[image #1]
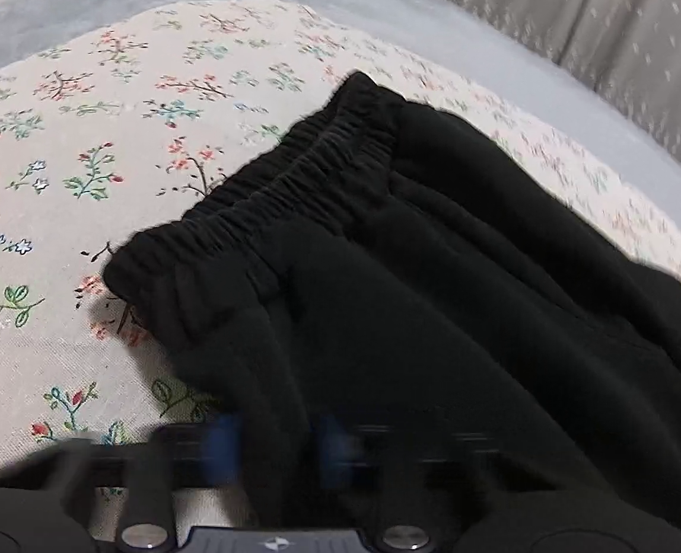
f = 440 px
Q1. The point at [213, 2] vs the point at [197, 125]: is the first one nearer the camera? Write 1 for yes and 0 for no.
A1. 0

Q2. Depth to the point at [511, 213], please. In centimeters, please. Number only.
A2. 23.0

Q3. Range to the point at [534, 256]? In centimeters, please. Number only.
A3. 22.3

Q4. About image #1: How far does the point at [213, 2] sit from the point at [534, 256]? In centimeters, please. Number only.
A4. 45.4

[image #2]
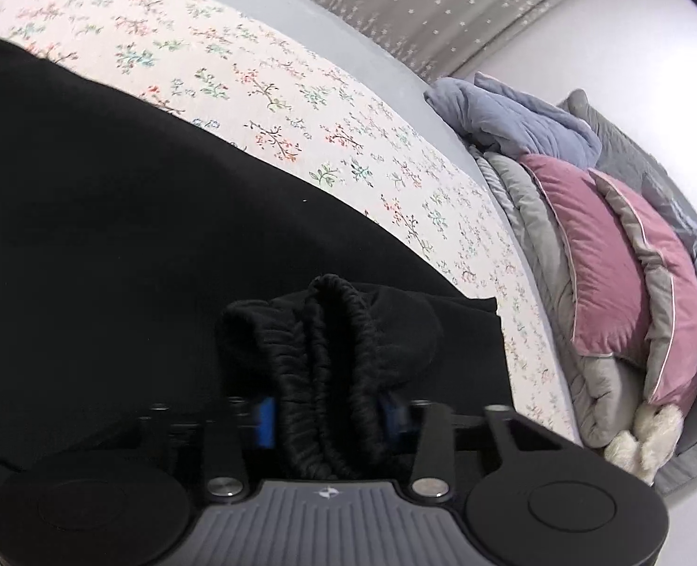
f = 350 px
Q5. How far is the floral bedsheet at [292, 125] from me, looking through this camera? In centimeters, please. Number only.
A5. 28.4

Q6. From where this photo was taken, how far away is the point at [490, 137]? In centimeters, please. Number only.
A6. 84.9

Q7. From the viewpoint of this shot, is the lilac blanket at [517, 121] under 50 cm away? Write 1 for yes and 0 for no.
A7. 0

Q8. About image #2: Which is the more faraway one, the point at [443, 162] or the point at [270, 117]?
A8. point at [443, 162]

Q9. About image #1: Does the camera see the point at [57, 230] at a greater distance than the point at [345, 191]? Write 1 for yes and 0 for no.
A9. 0

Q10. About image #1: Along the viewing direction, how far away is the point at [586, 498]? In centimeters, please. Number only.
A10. 6.5

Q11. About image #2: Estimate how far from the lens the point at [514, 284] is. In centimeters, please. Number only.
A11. 51.0

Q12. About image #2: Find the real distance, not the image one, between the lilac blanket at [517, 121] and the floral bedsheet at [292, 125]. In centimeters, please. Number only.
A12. 86.0

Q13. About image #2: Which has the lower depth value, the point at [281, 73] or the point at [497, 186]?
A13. point at [281, 73]

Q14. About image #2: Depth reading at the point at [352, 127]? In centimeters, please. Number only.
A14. 37.2

